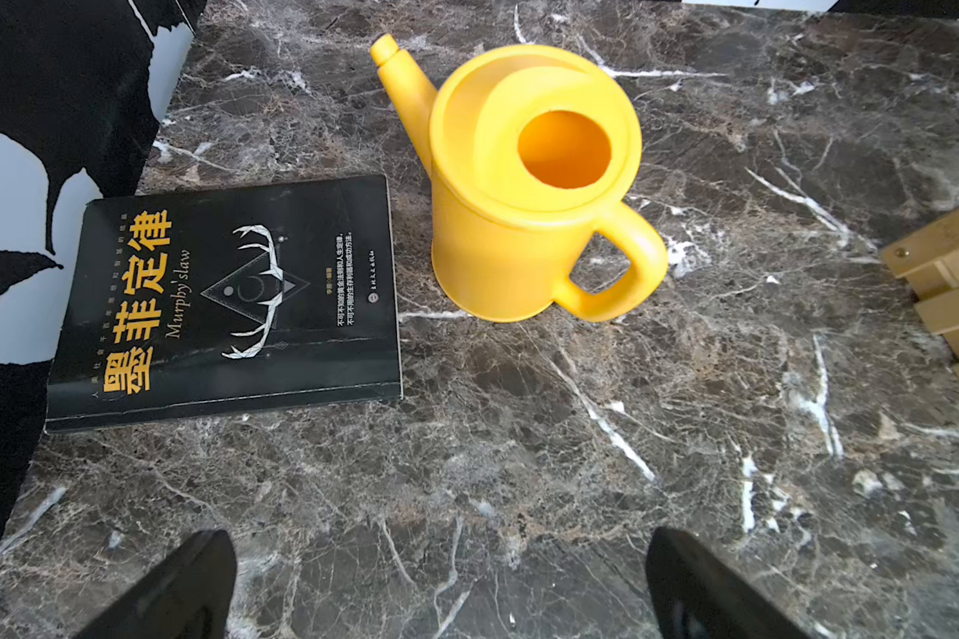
<question>After spinning the image a full circle, would the black book lie right or left of centre?</question>
<answer>left</answer>
<question>If something struck the black book on its left as seen in the photo, would the black book move toward the middle or the edge of the frame?</question>
<answer>the middle</answer>
